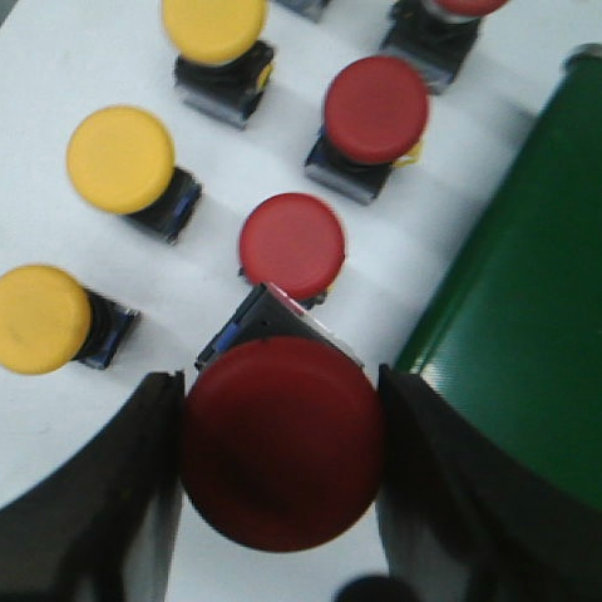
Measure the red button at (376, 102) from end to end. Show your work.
True span ≈ 3.8 cm
Endpoints: (376, 57), (376, 163)
Span in the image = 163 - 57 = 106 px
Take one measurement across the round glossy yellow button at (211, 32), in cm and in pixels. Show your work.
True span ≈ 3.3 cm
Endpoints: (167, 32), (260, 32)
Span in the image = 260 - 167 = 93 px
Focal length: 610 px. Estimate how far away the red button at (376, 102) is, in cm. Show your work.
Distance from the camera = focal length * true span / span in the image = 610 * 3.8 / 106 = 21.9 cm
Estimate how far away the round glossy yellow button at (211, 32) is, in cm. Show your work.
Distance from the camera = focal length * true span / span in the image = 610 * 3.3 / 93 = 21.6 cm
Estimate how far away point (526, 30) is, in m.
0.298
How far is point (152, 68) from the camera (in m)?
0.297
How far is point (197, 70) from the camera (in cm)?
24.9
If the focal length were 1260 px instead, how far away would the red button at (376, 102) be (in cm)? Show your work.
Distance from the camera = focal length * true span / span in the image = 1260 * 3.8 / 106 = 45.2 cm
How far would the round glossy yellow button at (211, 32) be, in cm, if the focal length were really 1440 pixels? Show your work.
Distance from the camera = focal length * true span / span in the image = 1440 * 3.3 / 93 = 51.1 cm
